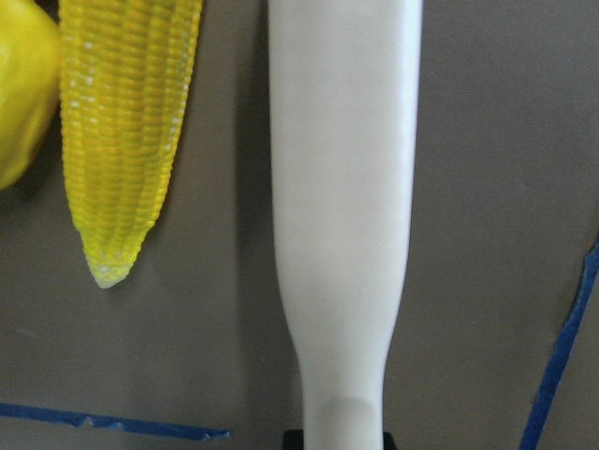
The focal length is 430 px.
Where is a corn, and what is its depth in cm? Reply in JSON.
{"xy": [127, 122], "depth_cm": 17.4}
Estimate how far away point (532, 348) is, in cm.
24.0
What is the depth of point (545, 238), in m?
0.220
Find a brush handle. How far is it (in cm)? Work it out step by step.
Position in the image: (344, 187)
Edge pixels: (273, 225), (409, 225)
Size in the image = 409 - 273 = 136 px
True size ~ 4.0 cm
Depth = focal length * true size / size in the image = 430 * 4.0 / 136 = 12.6 cm
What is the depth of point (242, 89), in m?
0.204
